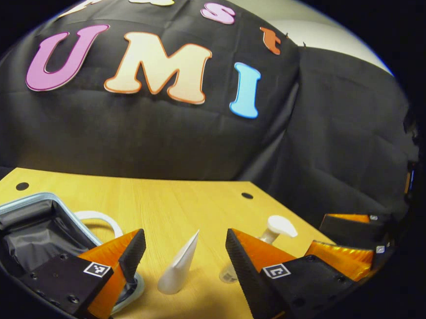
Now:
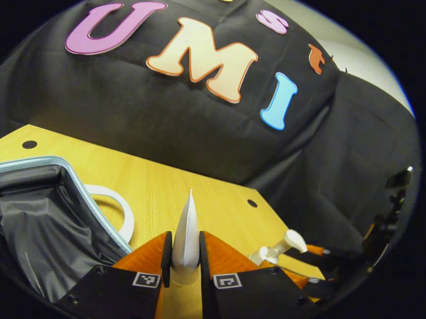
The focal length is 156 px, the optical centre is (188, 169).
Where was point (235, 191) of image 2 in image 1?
[227, 188]
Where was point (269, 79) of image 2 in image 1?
[229, 72]
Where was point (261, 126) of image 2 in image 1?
[234, 119]
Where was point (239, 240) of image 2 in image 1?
hidden
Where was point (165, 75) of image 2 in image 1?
[126, 94]
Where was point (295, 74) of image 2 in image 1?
[254, 61]
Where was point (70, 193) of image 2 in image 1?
[65, 222]
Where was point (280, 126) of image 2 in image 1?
[254, 114]
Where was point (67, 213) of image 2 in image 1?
[67, 239]
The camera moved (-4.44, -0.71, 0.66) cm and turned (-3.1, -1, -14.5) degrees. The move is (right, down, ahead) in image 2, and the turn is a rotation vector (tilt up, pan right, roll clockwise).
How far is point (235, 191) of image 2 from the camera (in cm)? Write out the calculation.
Same point in image 1: (227, 188)
Lens distortion: too large to triangulate
Depth by eye ~ 65.2 cm
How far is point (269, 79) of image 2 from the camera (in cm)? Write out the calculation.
Same point in image 1: (229, 72)
Lens distortion: too large to triangulate
Depth by eye ~ 46.1 cm
